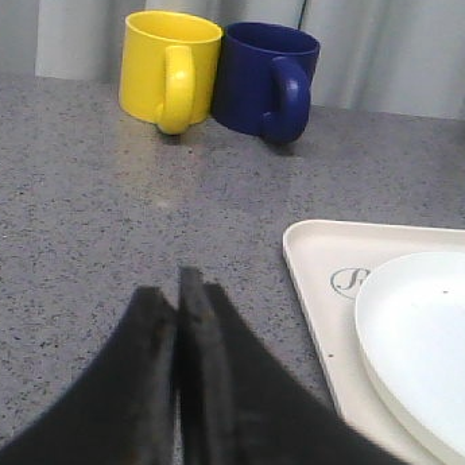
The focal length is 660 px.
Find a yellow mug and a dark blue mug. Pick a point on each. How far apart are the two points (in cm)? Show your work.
Yellow mug: pixel (169, 46), depth ≈ 55.9 cm
Dark blue mug: pixel (268, 61), depth ≈ 56.4 cm
Difference across the image ≈ 8.6 cm
Depth difference = 56.4 − 55.9 = 0.5 cm
Straight-line distance = √(difference across the image² + depth difference²) = √(8.6² + 0.5²) = 8.6 cm
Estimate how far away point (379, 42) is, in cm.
67.4
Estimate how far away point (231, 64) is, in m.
0.589
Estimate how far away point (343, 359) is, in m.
0.360
